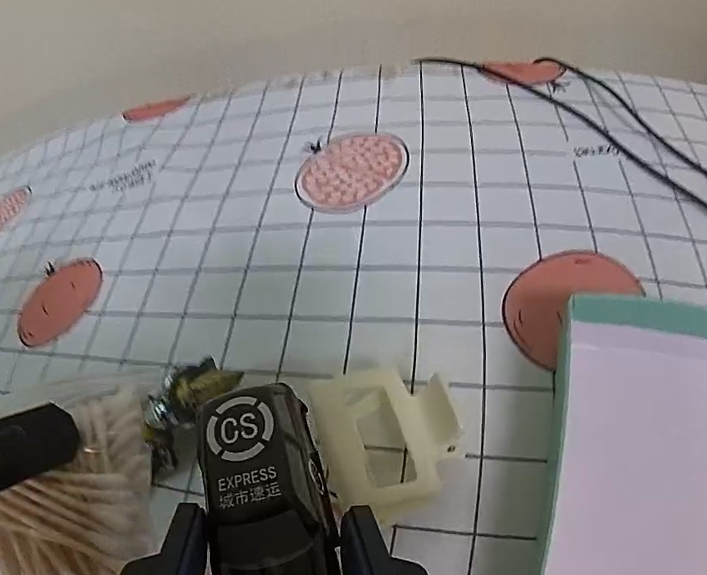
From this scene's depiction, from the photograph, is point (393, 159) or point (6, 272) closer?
point (393, 159)

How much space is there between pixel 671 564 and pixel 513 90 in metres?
0.283

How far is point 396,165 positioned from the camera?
280 millimetres

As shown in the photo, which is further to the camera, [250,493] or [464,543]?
[464,543]

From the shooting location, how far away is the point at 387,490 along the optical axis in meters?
0.149

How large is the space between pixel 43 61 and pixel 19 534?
0.485 metres

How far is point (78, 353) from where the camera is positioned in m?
0.244

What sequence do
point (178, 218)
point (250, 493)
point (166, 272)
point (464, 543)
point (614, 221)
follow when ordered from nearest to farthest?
point (250, 493), point (464, 543), point (614, 221), point (166, 272), point (178, 218)

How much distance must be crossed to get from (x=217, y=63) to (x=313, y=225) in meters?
0.250

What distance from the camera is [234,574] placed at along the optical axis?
97 mm

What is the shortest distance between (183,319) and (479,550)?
175 millimetres

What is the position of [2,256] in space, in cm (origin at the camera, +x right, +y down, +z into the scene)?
(-27.0, -3.7, 32.6)

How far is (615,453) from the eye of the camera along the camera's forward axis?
0.161 meters

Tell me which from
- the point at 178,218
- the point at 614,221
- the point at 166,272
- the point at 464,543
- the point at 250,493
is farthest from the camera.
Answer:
the point at 178,218

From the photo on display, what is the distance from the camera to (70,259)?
29.6 cm

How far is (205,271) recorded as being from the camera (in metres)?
0.259

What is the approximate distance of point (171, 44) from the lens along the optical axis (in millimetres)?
401

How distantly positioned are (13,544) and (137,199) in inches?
9.95

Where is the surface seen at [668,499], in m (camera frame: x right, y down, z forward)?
(0.119, 0.068, 0.146)

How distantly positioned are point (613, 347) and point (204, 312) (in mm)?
188

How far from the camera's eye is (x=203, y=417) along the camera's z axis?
12.6cm

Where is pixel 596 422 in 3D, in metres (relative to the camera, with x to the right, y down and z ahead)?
(0.093, 0.045, 0.170)
